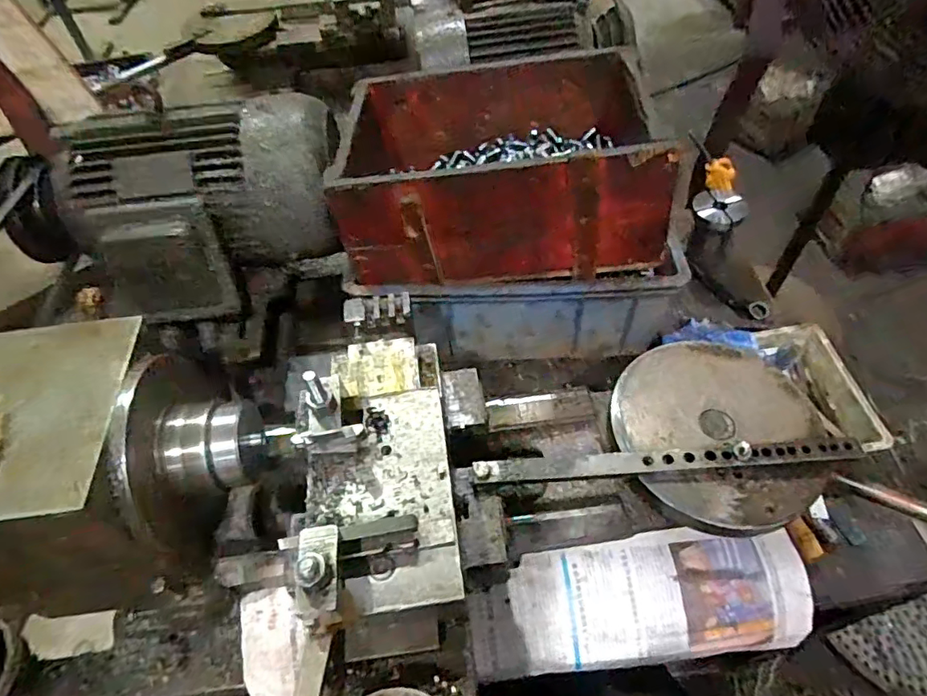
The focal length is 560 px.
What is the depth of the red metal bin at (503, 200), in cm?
67.2
